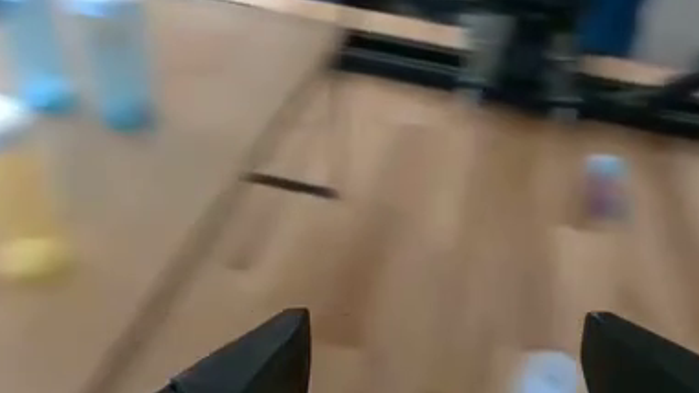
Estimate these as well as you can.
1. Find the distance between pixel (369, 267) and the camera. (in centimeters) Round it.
44
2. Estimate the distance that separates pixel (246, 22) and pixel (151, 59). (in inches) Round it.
3
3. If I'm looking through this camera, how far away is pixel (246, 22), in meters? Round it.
0.41
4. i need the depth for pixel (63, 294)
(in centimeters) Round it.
21
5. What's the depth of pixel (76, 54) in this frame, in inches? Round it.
13
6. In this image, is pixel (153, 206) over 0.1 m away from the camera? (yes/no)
Yes.
